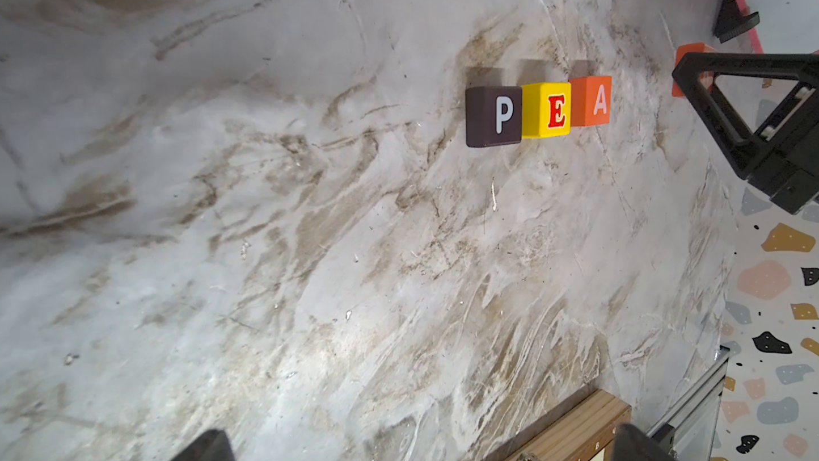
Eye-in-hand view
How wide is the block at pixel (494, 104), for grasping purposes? ~3.2 centimetres.
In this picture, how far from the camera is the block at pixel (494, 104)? ~20.3 centimetres.
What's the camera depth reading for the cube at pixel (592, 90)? ~25.1 centimetres.
